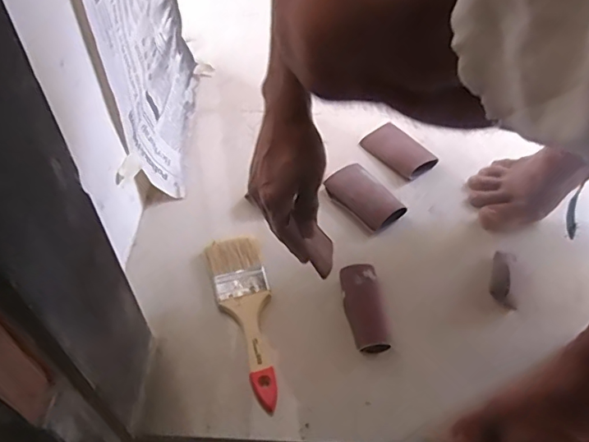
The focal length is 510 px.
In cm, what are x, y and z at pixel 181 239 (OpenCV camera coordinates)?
(-13.8, 2.3, 62.0)

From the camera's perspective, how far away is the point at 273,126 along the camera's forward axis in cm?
45.1

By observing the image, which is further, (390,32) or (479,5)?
(390,32)

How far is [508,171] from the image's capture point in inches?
25.93

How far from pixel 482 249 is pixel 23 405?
50.4 centimetres

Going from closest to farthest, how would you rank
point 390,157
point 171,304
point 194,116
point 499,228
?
point 171,304
point 499,228
point 390,157
point 194,116

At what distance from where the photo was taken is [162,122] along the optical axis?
0.699m

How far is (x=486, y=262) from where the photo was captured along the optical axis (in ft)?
1.965

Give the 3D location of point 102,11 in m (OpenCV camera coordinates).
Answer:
(-0.187, -0.204, 0.493)

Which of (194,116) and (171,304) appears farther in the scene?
(194,116)

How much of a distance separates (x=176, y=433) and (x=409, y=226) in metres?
0.359

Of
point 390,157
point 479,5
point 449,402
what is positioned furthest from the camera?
point 390,157

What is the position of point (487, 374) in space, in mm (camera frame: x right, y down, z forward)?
(191, 152, 501)

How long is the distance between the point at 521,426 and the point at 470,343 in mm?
96

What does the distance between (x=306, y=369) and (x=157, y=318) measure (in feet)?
0.561

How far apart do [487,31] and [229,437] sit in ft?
1.332

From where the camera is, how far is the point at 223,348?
54.1 cm

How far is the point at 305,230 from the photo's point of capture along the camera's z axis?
1.598 feet

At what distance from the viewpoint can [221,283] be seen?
563 mm

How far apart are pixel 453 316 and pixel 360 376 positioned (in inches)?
4.88

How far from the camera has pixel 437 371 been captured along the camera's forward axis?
0.508 m

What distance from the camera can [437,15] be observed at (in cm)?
36.3

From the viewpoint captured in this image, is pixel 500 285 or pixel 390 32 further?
pixel 500 285
